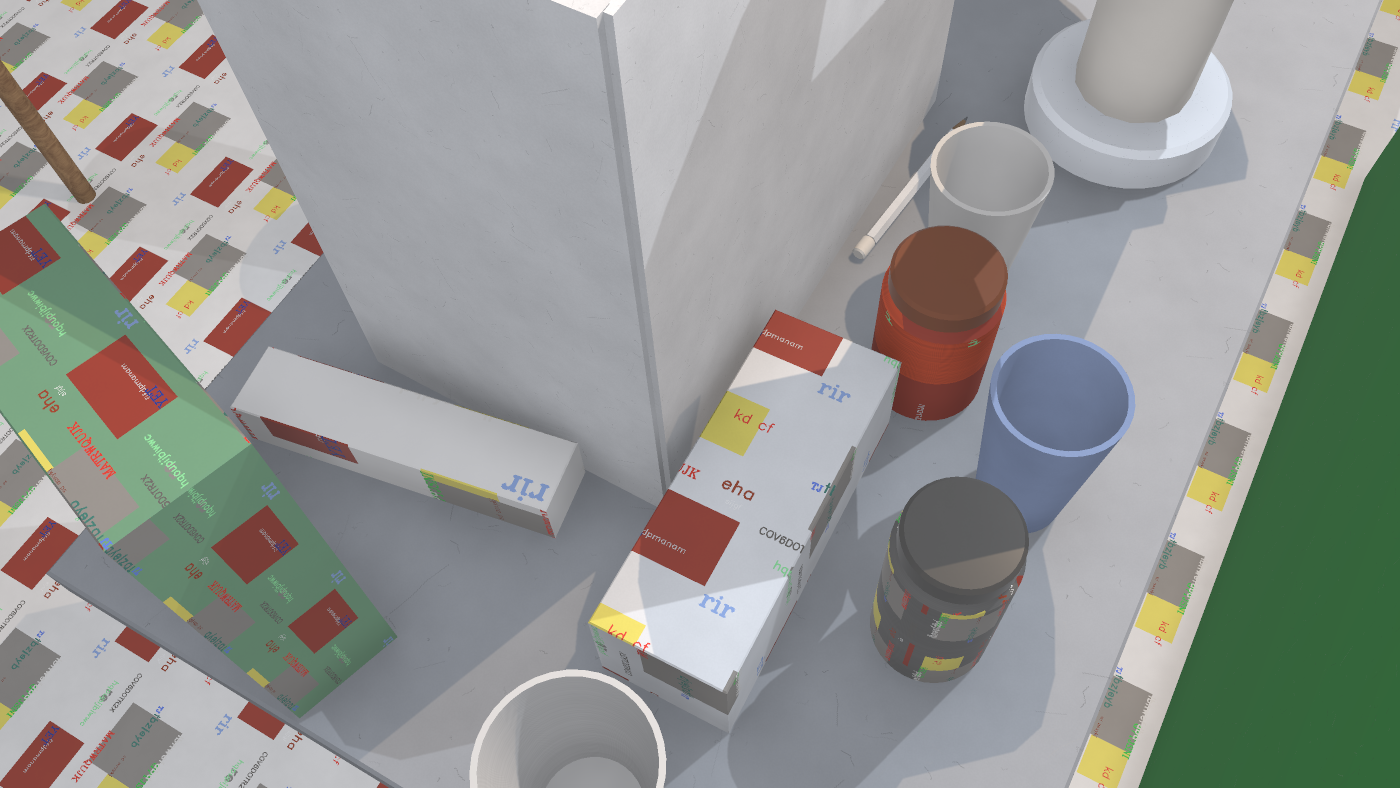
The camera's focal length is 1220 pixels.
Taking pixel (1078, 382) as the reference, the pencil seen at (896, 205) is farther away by 153 millimetres.
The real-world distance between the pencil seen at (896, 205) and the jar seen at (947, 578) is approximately 314 millimetres.
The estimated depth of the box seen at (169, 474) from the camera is 442 millimetres.
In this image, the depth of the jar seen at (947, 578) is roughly 512 millimetres.
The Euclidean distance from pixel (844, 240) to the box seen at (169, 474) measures 437 millimetres.
